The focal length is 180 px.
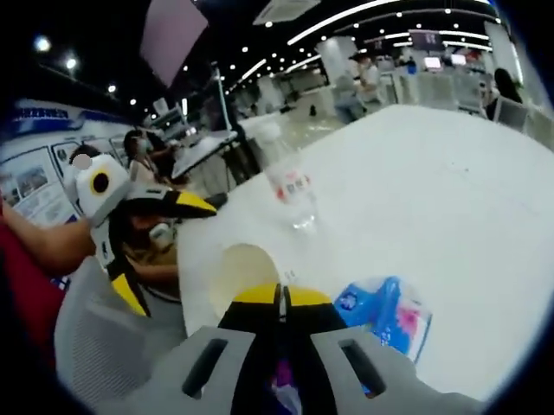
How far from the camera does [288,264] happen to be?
0.861ft

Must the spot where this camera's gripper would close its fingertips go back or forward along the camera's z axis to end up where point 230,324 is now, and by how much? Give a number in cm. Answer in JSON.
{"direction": "back", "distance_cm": 6.1}

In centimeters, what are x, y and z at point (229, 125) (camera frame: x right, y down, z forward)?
(-17.2, -26.6, 56.6)

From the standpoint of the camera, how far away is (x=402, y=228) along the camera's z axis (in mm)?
226

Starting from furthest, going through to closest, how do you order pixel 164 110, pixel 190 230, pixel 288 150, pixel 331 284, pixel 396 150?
pixel 164 110
pixel 190 230
pixel 396 150
pixel 288 150
pixel 331 284

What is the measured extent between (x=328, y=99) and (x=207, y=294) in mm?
4380

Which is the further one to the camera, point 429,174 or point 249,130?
point 249,130

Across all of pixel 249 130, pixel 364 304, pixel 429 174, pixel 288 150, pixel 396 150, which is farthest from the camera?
pixel 249 130

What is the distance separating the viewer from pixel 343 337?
0.06m

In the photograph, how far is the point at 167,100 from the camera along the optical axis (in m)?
3.28

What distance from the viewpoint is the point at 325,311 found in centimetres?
8.0

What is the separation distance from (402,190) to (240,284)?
310 millimetres

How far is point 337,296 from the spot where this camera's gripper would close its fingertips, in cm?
10.2

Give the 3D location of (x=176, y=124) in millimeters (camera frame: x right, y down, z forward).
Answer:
(-2549, -1938, 3659)

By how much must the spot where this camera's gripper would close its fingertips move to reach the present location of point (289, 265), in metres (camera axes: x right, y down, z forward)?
(0.002, 0.035, 0.132)

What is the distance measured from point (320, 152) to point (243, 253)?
1.598 feet

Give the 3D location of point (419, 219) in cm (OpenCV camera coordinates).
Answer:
(21.1, 2.3, 22.2)

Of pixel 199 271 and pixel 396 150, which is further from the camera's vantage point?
pixel 396 150

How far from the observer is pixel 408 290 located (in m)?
0.16

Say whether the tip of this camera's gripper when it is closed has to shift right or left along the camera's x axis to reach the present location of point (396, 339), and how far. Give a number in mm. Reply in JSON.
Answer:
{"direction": "right", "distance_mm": 81}

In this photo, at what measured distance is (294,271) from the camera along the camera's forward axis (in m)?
0.25

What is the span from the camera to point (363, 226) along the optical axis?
0.26 m

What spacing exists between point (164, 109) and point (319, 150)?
450.7 centimetres

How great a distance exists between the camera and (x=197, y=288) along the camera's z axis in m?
0.28

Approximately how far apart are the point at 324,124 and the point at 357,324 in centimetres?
406.0

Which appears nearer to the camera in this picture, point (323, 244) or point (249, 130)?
point (323, 244)

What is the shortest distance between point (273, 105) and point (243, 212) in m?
5.00
